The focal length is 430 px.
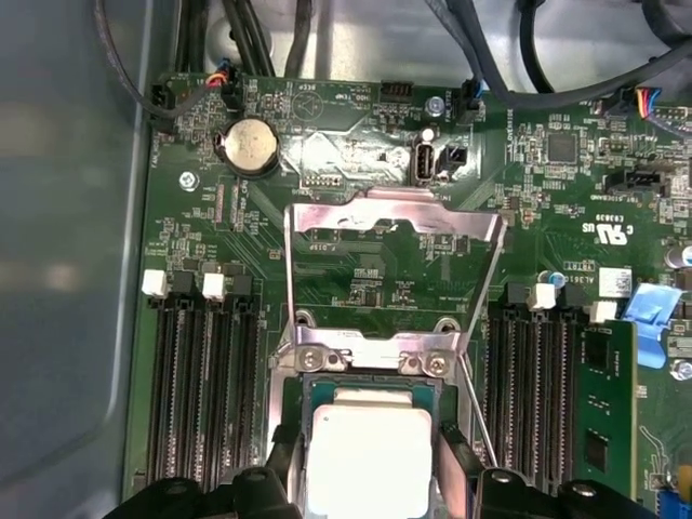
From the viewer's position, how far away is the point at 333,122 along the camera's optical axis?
0.554 ft

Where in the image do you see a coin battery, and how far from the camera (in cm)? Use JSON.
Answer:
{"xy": [251, 146], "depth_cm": 16.1}

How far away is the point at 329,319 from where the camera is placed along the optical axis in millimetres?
163

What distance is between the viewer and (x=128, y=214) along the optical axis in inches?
6.19

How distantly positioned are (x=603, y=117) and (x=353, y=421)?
0.155 meters

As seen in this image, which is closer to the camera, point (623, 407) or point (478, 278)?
point (623, 407)

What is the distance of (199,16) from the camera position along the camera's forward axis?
0.611 ft

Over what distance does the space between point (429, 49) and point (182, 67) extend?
0.351 ft

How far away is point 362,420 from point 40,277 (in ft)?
0.350

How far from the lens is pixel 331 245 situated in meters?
0.165

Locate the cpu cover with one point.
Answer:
(315, 222)

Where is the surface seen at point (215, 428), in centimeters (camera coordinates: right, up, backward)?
(-4.7, -6.1, -15.7)

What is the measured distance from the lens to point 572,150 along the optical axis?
17.0cm

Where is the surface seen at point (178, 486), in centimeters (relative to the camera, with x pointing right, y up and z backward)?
(-3.8, -5.2, -9.9)

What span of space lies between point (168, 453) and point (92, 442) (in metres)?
0.027

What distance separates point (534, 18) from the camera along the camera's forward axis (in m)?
0.188

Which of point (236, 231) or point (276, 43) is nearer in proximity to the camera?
point (236, 231)

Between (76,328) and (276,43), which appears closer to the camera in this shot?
(76,328)

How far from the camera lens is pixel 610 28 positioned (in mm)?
189
